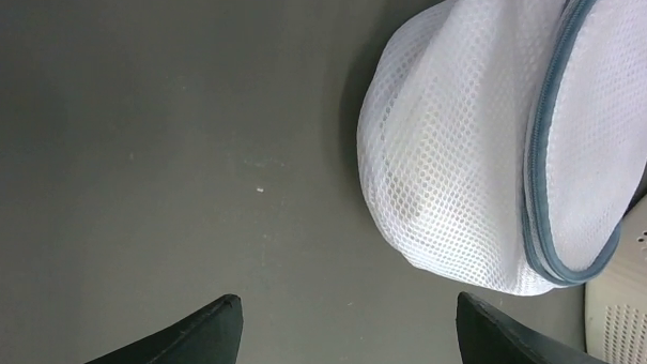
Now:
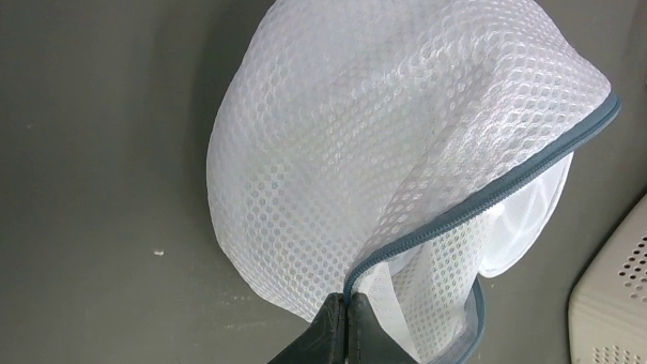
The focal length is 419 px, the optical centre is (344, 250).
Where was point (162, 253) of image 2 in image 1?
[262, 190]
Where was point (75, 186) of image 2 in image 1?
[207, 133]
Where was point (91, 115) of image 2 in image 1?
[222, 79]
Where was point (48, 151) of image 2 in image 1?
[193, 106]
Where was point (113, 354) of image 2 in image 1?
[221, 265]
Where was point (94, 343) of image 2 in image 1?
[209, 254]
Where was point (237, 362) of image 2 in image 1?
[307, 282]
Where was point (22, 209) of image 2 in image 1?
[173, 149]
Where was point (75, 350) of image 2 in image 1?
[196, 259]
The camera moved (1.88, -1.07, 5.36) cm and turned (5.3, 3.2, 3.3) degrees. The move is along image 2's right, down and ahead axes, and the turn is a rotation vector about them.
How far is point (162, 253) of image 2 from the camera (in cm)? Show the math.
In image 1: (262, 190)
Lens distortion: small
Without the rotation = (262, 190) rotated by (-5.3, -3.2, -3.3) degrees = (236, 234)
Disparity in x = 236 - 162 = 74 px
Pixels from centre = 236 - 344 = -108 px
Depth = (focal length · move right - pixels from centre · move ahead) / disparity = (419 · 1.88 - (-108) · 5.36) / 74 = (787.72 - (-578.88)) / 74 = 1366.6 / 74 = 18.5 cm
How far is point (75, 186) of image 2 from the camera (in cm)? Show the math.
In image 1: (207, 133)
Lens distortion: small
Without the rotation = (207, 133) rotated by (-5.3, -3.2, -3.3) degrees = (178, 181)
Disparity in x = 178 - 75 = 103 px
Pixels from centre = 178 - 344 = -166 px
Depth = (focal length · move right - pixels from centre · move ahead) / disparity = (419 · 1.88 - (-166) · 5.36) / 103 = (787.72 - (-889.76)) / 103 = 1677.48 / 103 = 16.3 cm
